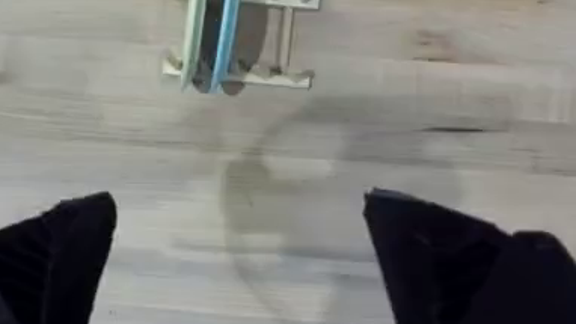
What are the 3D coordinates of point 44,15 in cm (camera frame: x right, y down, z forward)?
(-21.7, -13.1, 47.4)

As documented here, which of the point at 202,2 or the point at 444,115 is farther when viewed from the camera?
the point at 444,115

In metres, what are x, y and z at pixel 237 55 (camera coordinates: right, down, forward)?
(-0.045, -0.094, 0.482)

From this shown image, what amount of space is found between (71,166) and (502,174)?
381 mm

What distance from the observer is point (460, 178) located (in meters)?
0.498

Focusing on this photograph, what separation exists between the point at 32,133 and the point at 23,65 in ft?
0.201

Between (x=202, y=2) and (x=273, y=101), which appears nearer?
(x=202, y=2)

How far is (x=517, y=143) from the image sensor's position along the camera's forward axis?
1.639ft

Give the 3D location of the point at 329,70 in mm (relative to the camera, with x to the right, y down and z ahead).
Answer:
(35, -81, 489)

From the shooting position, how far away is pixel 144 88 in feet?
1.579

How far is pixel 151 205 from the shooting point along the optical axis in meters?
0.485

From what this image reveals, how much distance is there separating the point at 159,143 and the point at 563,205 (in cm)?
35.7

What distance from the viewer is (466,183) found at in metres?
0.499

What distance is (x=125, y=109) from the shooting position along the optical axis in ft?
1.579

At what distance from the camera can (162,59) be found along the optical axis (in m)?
0.482

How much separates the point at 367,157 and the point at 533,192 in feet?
0.480

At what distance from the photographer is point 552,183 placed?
50.2cm

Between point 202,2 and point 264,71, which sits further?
point 264,71

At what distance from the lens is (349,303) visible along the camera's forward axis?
498mm

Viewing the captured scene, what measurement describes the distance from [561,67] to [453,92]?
3.71 inches

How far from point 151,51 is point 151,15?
3.2 centimetres
